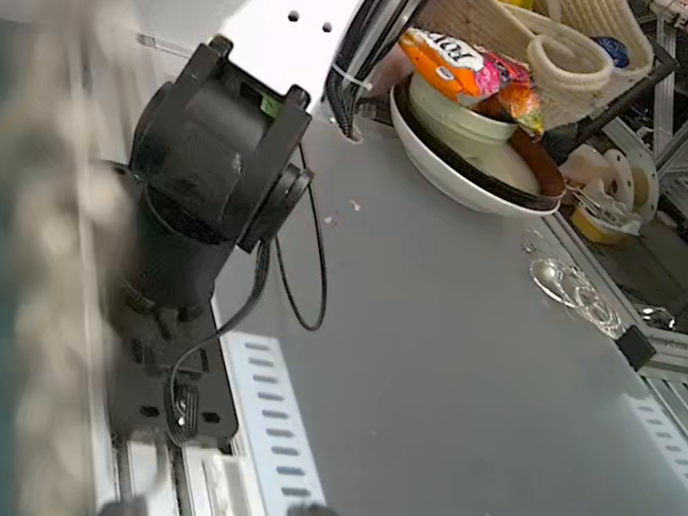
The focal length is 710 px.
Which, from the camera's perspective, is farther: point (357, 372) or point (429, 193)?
point (429, 193)

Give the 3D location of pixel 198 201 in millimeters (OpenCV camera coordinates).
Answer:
(-75, -28, 356)

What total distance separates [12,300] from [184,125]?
0.133 m

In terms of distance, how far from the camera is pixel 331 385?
1.524ft

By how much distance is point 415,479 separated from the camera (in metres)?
0.452

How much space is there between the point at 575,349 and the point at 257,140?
1.339 feet

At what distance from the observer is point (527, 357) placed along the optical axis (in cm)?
61.6

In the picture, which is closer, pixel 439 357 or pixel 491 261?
pixel 439 357

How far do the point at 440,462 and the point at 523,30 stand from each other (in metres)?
0.429

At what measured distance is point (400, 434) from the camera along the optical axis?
47.1cm

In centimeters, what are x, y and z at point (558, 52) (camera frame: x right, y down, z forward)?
(20.0, -18.9, 70.9)

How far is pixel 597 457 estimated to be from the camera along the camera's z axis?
0.573 meters

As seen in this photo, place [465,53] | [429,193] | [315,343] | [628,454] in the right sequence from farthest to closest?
[429,193] > [465,53] > [628,454] > [315,343]

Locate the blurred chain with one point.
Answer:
(71, 51)

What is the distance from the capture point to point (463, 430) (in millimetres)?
508

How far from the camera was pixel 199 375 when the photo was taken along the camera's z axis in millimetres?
396

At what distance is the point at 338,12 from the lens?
1.179ft

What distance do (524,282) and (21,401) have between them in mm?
487
